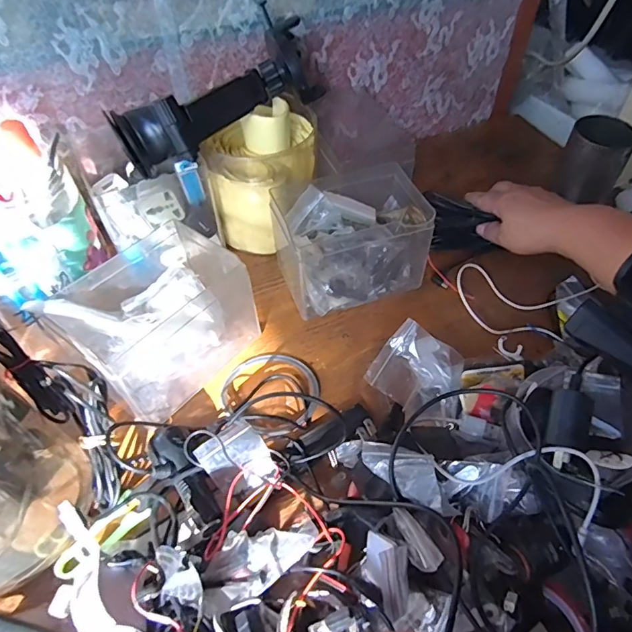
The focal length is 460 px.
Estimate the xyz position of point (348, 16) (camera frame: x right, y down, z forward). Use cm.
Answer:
(3.8, -32.2, 52.5)

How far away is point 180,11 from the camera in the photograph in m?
0.46

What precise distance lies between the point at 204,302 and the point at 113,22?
0.861 feet

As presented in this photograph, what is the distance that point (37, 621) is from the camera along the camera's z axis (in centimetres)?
28.8

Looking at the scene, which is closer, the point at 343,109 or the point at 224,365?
the point at 224,365

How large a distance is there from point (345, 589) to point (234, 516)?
3.55 inches

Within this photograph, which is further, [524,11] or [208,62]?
[524,11]

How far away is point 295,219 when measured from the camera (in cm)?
47.3

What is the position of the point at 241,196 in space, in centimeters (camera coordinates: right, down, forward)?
(-7.1, -11.5, 47.1)

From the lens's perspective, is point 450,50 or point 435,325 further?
point 450,50

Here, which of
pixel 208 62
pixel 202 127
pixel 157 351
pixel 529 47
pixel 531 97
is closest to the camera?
pixel 157 351

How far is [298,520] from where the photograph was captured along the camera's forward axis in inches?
13.33

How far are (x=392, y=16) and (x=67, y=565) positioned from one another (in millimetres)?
619

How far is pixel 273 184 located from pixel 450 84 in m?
0.35

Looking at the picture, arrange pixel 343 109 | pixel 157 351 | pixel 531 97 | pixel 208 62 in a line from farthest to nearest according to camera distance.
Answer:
pixel 531 97 → pixel 343 109 → pixel 208 62 → pixel 157 351

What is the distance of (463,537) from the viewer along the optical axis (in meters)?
0.28

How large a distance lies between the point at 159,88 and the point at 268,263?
0.20m

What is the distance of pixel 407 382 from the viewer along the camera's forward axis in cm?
39.0

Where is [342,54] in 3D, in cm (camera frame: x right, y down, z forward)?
(3.3, -29.7, 55.1)

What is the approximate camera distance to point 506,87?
2.250ft

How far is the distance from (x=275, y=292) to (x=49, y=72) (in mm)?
276

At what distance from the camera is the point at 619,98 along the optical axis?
586 millimetres

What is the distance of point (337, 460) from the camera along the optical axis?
35.5 centimetres
